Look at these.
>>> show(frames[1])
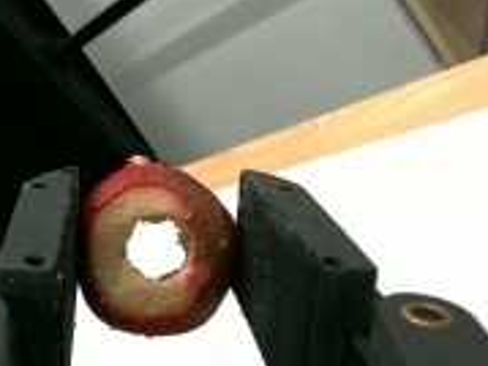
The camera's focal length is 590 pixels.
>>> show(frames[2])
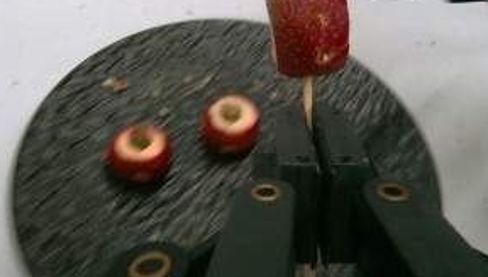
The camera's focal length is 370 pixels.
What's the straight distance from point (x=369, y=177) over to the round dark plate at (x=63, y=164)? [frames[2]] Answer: ~0.15 metres
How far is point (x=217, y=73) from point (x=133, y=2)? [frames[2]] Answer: ~0.11 metres
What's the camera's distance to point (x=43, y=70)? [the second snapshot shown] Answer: ~0.24 metres
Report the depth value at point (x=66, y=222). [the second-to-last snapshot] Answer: ~0.09 metres
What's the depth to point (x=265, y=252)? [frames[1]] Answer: ~0.10 metres
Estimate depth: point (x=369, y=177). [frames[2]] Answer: ~0.08 metres
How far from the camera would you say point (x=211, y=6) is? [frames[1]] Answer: ~1.68 metres
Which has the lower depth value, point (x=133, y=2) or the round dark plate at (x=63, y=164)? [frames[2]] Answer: the round dark plate at (x=63, y=164)
